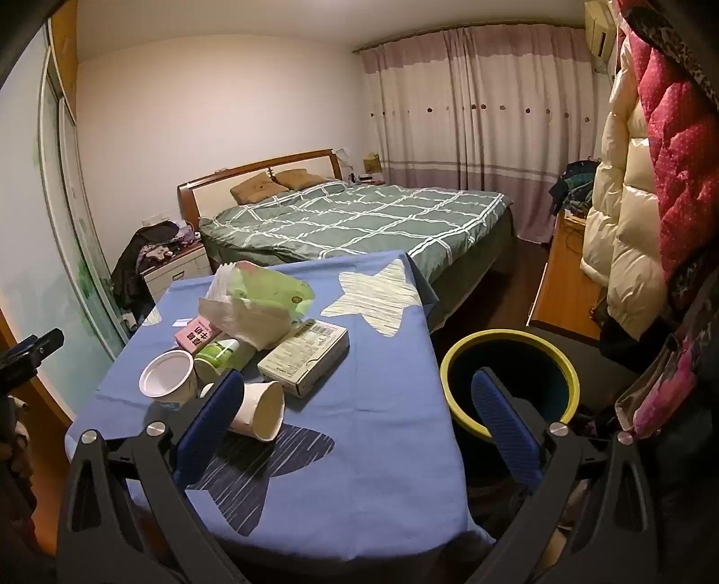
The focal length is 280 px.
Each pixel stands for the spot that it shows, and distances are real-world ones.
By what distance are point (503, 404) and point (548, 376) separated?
0.43 meters

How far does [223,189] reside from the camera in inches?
88.79

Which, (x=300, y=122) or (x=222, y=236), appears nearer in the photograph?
(x=222, y=236)

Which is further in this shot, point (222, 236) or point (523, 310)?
point (222, 236)

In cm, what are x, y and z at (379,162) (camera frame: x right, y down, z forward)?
(32.0, -175.8, 340.0)

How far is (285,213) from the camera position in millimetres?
2087

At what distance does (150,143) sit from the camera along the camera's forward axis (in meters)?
1.65

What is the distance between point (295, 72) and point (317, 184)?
4.922ft

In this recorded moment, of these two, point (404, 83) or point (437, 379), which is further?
point (404, 83)

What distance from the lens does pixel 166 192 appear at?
1916mm

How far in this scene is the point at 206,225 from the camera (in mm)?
2111

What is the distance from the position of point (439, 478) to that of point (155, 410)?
0.39m

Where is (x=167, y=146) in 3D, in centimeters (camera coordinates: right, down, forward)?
(-168.6, -131.9, 177.6)

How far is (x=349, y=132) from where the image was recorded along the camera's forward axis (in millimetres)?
3182

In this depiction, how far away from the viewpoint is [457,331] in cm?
157.3

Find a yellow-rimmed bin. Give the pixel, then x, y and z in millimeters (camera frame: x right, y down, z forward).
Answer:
[510, 342], at (278, 86, 438)

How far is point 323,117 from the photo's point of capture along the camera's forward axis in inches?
112.16

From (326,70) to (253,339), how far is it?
3.65 meters
